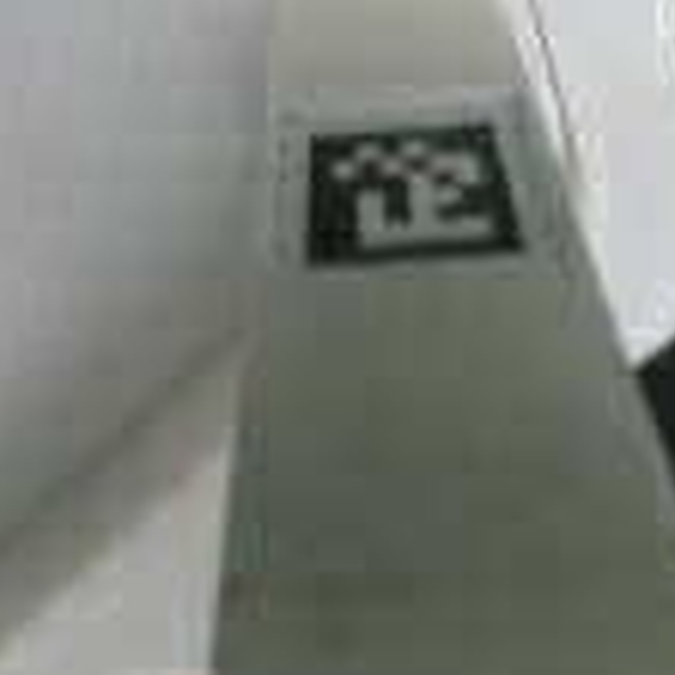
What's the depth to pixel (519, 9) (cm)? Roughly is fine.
15 cm

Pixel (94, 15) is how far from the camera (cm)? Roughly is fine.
18 cm

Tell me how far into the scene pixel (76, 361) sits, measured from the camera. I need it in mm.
199 mm

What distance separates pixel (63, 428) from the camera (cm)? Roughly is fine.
20 cm

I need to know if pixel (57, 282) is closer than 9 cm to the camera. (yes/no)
no

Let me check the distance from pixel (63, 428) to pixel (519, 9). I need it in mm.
108 mm

